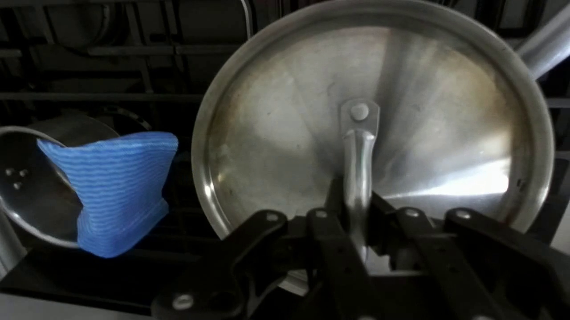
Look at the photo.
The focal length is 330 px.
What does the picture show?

A black gripper is at the handle of a metal lid on a large pan on a stove, with a blue cloth draped over a smaller metal pot to the left.

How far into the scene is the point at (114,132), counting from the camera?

Approximately 37.9 cm

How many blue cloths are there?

Just one.

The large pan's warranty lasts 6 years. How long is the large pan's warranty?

The large pan's warranty lasts 6 years.

